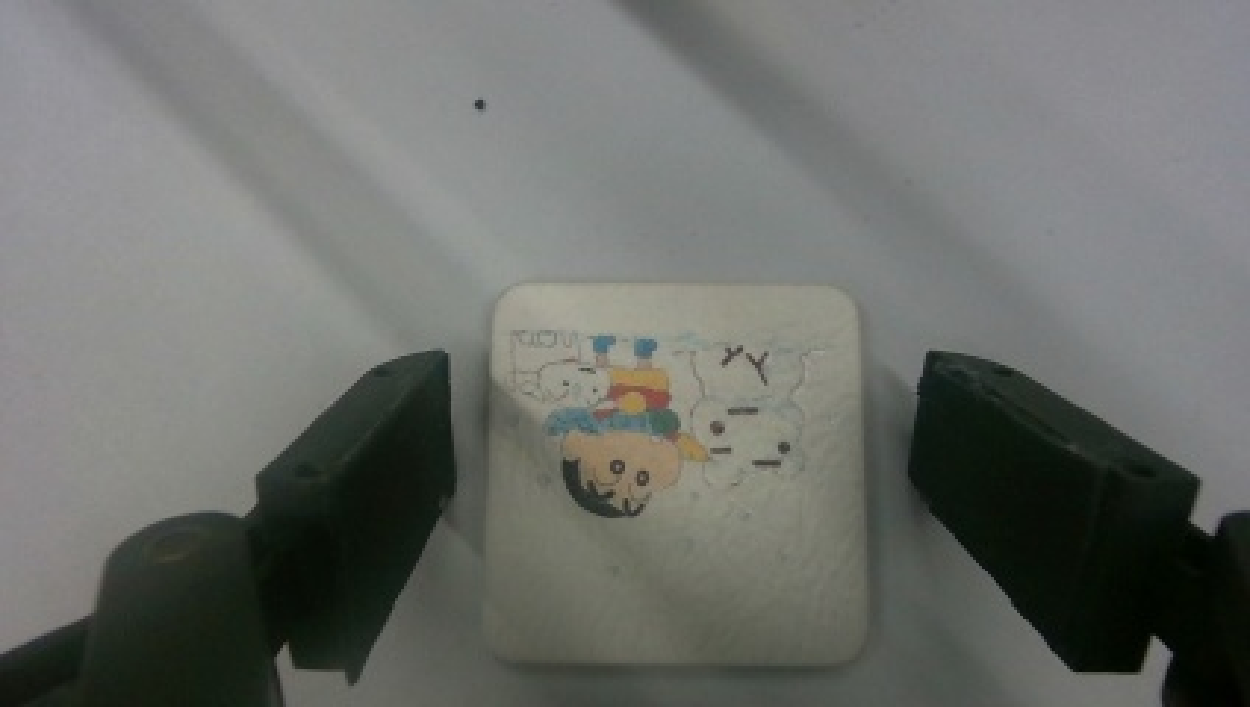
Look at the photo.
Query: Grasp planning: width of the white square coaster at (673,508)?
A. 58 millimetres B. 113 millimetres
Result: A
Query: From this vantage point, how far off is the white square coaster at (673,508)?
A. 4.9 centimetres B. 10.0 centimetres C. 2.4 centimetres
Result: B
